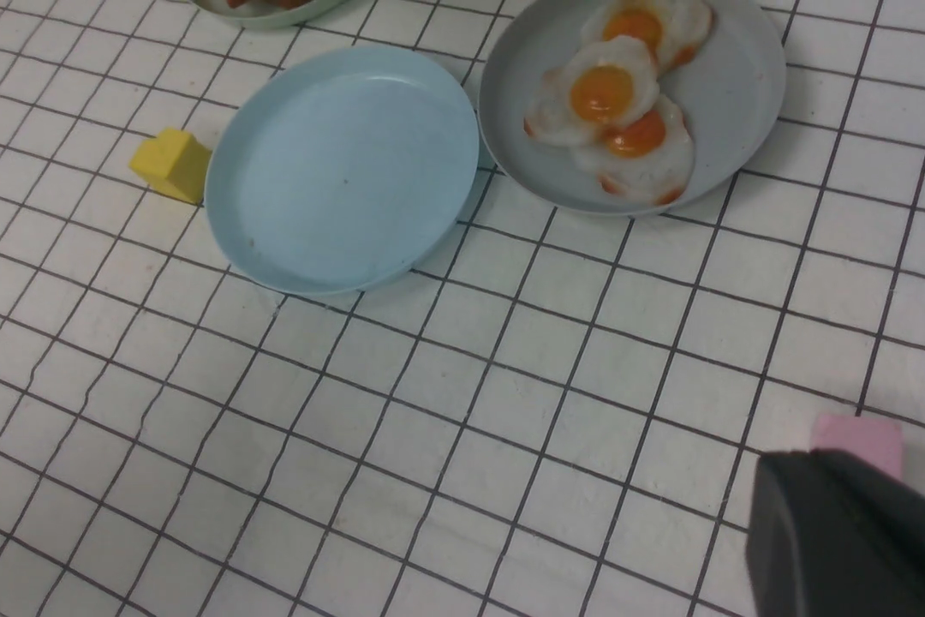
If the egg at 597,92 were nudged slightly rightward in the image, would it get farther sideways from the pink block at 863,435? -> No.
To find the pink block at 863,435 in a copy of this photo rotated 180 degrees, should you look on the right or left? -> Left.
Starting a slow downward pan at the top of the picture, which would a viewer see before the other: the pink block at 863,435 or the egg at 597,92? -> The egg.
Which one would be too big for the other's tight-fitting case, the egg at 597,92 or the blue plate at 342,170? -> The blue plate.
